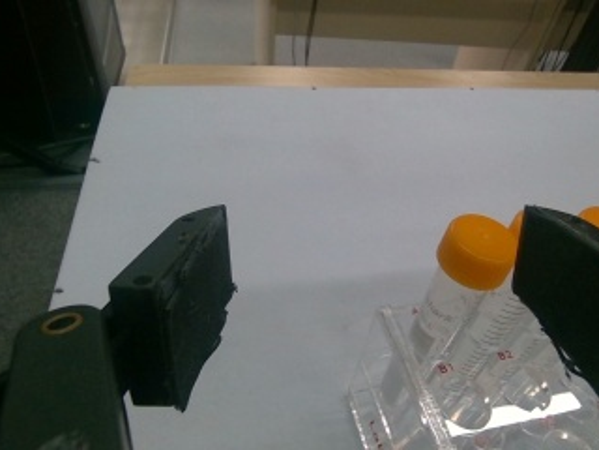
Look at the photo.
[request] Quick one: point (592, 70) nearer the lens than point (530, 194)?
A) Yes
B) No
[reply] B)
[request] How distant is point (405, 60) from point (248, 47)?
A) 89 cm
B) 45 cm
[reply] A)
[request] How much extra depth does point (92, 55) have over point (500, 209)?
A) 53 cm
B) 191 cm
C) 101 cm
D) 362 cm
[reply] C)
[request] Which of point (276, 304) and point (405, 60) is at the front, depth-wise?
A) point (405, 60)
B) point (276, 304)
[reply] B)
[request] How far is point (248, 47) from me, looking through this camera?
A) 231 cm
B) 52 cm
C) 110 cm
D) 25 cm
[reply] A)
